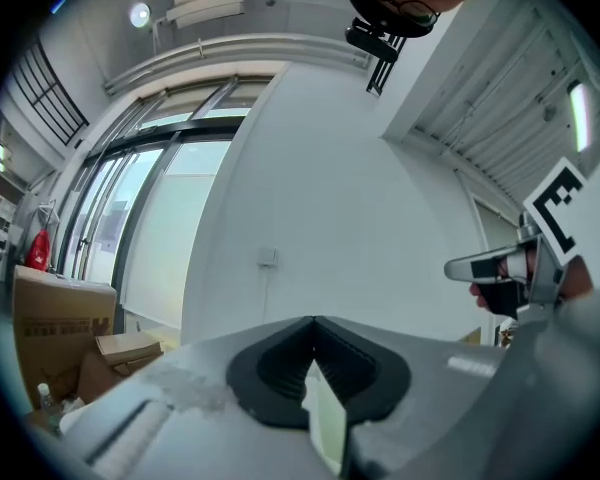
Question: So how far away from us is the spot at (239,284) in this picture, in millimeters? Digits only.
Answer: 645

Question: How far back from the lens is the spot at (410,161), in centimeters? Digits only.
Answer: 103.1

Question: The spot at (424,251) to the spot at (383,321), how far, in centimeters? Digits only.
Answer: 52.2

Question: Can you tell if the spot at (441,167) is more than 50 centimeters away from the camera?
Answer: yep

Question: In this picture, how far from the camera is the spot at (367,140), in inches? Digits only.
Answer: 40.7

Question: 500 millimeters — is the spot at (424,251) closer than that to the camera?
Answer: nope

